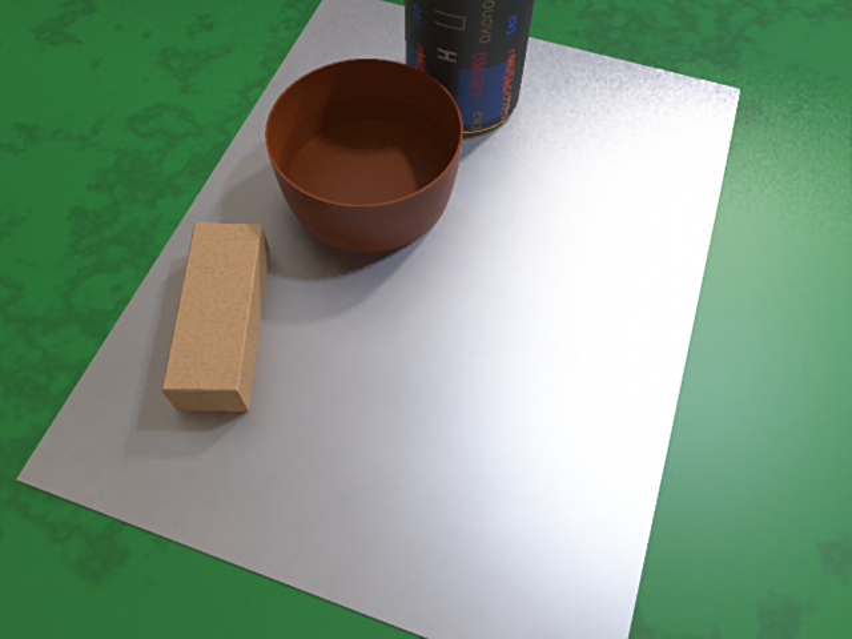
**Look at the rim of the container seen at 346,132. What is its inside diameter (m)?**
0.11

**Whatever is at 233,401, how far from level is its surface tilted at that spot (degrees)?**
90

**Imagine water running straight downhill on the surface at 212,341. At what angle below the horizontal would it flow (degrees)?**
0

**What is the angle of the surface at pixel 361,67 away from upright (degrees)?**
2

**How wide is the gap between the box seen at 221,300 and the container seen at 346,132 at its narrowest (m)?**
0.02

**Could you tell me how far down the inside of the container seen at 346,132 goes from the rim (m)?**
0.04

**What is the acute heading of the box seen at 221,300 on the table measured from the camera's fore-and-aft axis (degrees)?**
1

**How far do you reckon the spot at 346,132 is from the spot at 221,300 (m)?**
0.15

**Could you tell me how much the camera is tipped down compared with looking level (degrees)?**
61

